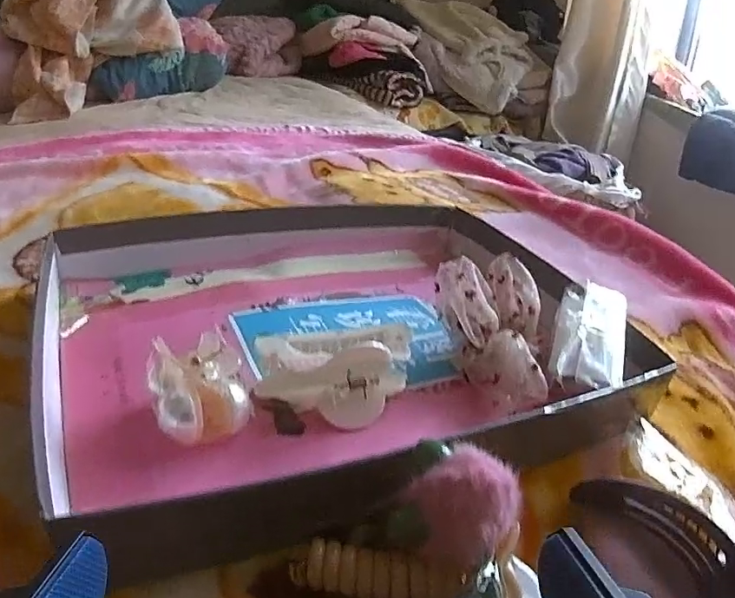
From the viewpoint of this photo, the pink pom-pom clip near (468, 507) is 14.2 cm away.
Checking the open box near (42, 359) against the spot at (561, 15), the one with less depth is the open box near (42, 359).
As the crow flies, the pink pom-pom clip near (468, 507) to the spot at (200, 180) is 45.0 cm.
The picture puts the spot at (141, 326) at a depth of 27.2 cm.
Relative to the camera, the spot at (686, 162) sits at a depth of 155.9 cm.
